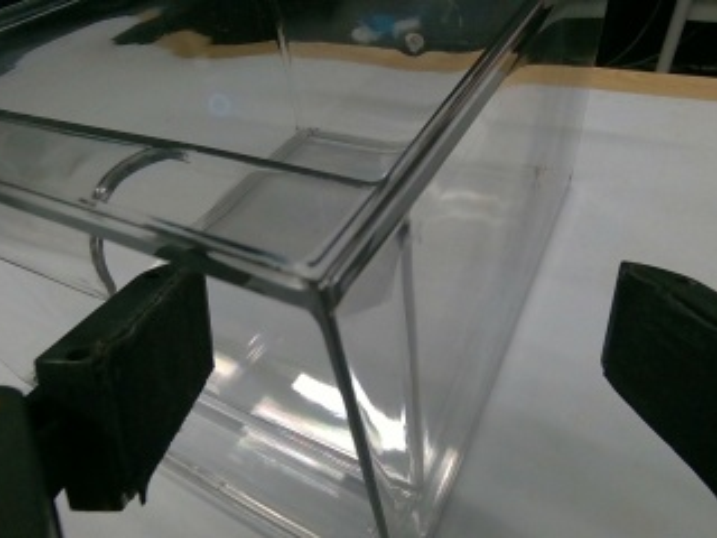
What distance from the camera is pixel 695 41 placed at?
1644 mm

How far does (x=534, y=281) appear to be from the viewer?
0.18 m

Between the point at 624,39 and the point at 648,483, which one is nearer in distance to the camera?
the point at 648,483

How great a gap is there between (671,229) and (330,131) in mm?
179

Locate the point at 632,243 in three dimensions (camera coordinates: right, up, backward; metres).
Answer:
(0.111, 0.010, -0.195)

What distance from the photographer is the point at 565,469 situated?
13.6 centimetres

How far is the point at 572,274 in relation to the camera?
18.7 centimetres

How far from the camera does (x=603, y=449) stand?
139mm

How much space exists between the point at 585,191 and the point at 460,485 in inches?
5.90

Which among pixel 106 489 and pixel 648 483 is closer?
pixel 106 489

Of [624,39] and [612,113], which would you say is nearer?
[612,113]

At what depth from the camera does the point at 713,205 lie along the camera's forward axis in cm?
20.6

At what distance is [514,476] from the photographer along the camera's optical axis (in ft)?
0.45

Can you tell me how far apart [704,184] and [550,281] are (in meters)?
0.10

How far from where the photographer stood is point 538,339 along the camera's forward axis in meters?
0.17

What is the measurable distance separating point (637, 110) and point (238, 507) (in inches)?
10.91

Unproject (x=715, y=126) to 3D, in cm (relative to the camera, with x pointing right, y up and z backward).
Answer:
(18.5, 7.4, -24.7)

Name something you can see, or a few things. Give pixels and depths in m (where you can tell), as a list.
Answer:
- smooth white worktop (677, 191): 0.215 m
- clear box (341, 258)
